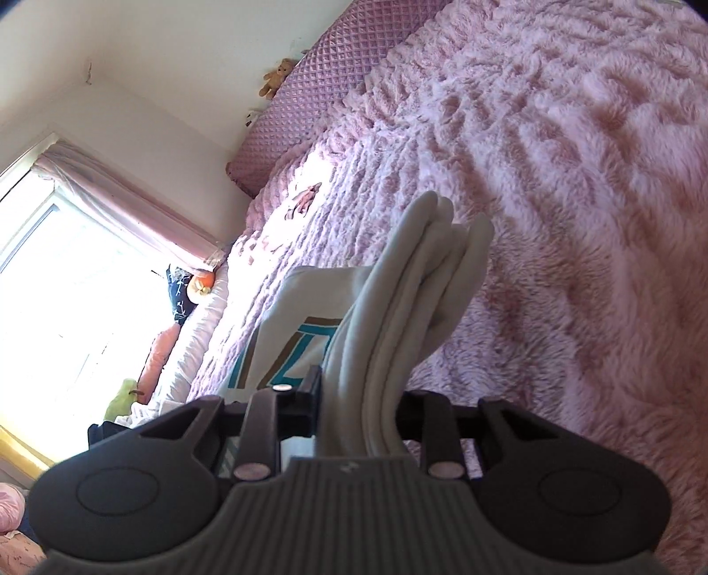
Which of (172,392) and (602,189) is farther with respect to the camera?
(172,392)

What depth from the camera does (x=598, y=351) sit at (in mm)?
166

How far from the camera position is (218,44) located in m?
1.619

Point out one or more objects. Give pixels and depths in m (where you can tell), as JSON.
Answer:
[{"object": "bright window", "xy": [66, 288]}, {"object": "quilted purple headboard", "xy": [319, 89], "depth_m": 1.606}]

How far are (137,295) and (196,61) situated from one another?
177.6 cm

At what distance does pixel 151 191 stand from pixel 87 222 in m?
0.875

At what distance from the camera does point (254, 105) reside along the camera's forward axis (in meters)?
1.975

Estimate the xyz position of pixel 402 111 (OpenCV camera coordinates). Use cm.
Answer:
(19.4, -69.4, 109.0)

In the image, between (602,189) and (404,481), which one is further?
(602,189)

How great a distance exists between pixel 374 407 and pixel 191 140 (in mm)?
2621

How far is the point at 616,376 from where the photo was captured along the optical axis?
0.145 meters

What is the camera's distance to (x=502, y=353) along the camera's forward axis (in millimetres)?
236

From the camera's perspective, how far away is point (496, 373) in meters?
0.231

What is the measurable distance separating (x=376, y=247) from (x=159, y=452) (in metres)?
0.518

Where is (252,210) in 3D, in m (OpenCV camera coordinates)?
(-0.557, -0.500, 1.809)

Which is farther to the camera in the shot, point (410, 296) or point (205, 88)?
point (205, 88)

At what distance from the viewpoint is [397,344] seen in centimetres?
10.5

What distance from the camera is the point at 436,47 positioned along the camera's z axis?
99.4 centimetres
